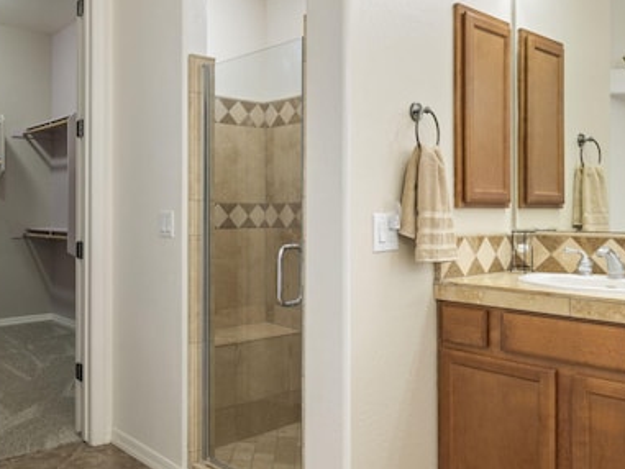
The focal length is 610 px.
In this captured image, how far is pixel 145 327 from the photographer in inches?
112

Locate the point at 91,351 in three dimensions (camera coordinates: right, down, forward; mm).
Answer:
(-1102, 582, 2998)

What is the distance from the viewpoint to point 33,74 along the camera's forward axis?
5845 millimetres

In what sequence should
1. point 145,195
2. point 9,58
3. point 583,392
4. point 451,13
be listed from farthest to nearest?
point 9,58 > point 145,195 > point 451,13 > point 583,392

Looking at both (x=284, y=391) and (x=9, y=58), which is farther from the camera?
(x=9, y=58)

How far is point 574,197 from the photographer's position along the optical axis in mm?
2574

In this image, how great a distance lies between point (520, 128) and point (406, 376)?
121 cm

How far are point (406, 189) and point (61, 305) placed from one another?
4868 millimetres

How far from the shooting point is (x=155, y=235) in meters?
2.75

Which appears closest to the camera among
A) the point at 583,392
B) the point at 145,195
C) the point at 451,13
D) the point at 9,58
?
the point at 583,392

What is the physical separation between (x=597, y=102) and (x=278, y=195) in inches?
52.7

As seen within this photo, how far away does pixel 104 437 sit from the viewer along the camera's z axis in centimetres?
304

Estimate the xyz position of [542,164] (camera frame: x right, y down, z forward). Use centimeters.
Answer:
(96, -30, 265)

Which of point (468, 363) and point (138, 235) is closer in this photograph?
point (468, 363)

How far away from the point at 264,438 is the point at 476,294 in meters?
1.17

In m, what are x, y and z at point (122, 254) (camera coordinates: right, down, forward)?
(-0.94, 0.10, 2.98)

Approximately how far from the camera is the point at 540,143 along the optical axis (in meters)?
2.65

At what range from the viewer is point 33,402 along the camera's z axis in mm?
3582

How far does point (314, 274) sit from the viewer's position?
6.59 feet

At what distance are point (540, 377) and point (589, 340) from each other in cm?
21

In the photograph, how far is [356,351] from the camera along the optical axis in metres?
1.97

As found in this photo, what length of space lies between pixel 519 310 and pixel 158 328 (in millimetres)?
1545

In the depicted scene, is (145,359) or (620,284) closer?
(620,284)
